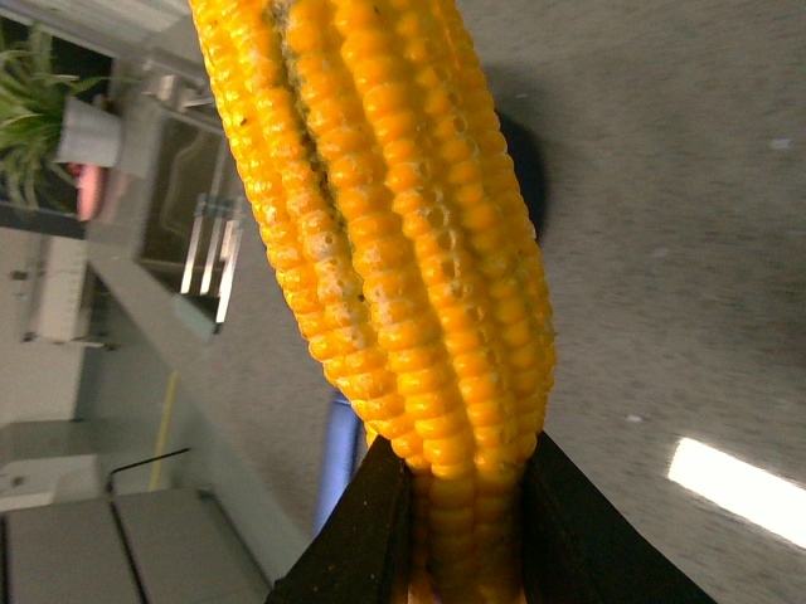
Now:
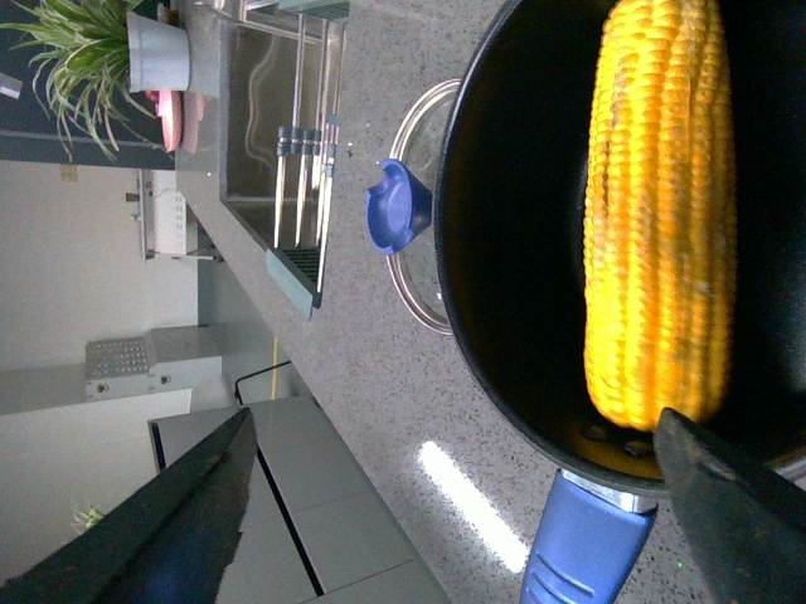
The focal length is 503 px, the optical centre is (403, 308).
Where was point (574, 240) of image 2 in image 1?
hidden
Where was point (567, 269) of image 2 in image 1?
hidden
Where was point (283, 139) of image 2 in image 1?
[202, 203]
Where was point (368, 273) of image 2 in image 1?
[263, 294]
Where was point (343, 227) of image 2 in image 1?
[246, 262]
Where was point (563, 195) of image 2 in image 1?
hidden
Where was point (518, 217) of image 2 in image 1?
hidden
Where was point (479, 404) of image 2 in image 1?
hidden
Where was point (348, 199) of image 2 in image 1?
[252, 240]
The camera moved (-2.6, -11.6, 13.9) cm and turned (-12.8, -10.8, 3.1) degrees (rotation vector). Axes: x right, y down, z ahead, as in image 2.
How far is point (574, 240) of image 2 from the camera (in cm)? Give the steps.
Match in image 1: hidden, so can't triangulate
Estimated depth ≈ 24.7 cm
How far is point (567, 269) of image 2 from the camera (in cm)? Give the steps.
Match in image 1: hidden, so can't triangulate
Estimated depth ≈ 24.4 cm
